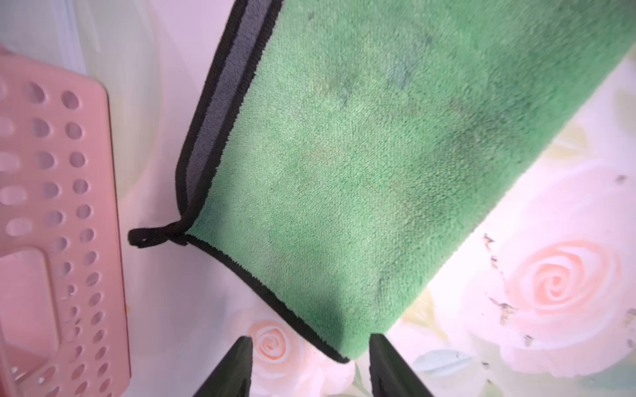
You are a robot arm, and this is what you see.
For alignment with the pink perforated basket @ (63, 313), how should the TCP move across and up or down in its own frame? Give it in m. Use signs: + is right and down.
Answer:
-0.152, 0.027
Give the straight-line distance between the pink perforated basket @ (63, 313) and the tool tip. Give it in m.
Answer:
0.157
